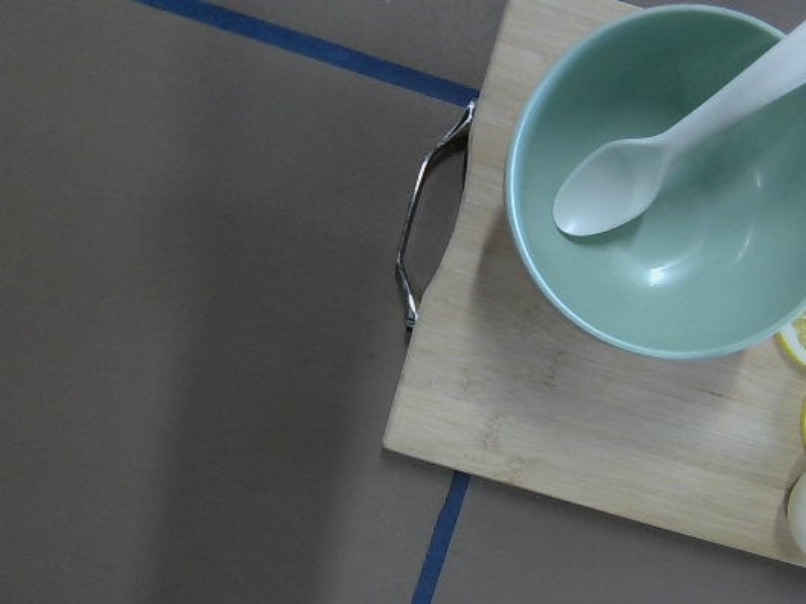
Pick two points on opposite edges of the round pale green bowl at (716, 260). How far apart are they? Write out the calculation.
Physical span: about 13.5 cm
Edge pixels: (559, 60), (805, 306)
Apparent span = sqrt((805 - 559)^2 + (306 - 60)^2) = 348 px
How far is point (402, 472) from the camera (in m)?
0.359
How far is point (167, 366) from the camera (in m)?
0.352
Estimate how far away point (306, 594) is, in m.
0.362
